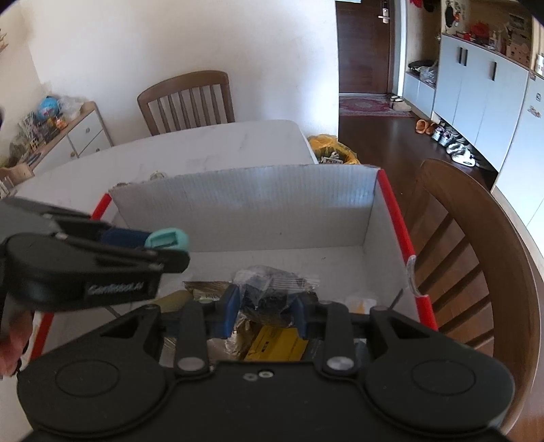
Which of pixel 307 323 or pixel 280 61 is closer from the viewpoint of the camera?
pixel 307 323

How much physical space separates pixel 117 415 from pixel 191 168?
443 millimetres

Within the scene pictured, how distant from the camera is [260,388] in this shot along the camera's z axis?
4.9 cm

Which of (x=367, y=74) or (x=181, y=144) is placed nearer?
(x=181, y=144)

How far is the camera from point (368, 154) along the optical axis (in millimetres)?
1734

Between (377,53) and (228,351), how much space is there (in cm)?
312.3

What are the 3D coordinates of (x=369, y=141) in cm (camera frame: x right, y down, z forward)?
(83.0, -73.5, 185.6)

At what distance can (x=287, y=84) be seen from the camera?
1.080m

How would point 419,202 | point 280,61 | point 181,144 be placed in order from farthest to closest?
1. point 280,61
2. point 181,144
3. point 419,202

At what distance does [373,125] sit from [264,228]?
7.389 feet

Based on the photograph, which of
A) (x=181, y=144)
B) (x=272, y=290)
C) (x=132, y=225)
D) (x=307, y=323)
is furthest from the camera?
(x=181, y=144)

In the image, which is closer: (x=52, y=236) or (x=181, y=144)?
(x=52, y=236)

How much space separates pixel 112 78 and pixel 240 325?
1394mm

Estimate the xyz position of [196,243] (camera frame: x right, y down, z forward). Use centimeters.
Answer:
(-8.3, 1.3, 28.9)

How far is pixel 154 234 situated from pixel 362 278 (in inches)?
8.16

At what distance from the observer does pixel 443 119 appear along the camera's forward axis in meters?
1.703

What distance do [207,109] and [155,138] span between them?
0.650 m

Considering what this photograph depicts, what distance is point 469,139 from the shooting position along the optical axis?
1.428 metres

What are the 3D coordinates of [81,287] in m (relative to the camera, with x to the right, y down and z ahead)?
(-0.079, 0.023, 0.084)

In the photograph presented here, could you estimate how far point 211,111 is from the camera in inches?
43.66

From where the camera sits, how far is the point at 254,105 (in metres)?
1.160

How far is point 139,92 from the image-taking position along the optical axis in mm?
1044

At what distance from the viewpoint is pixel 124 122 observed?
3.789 ft
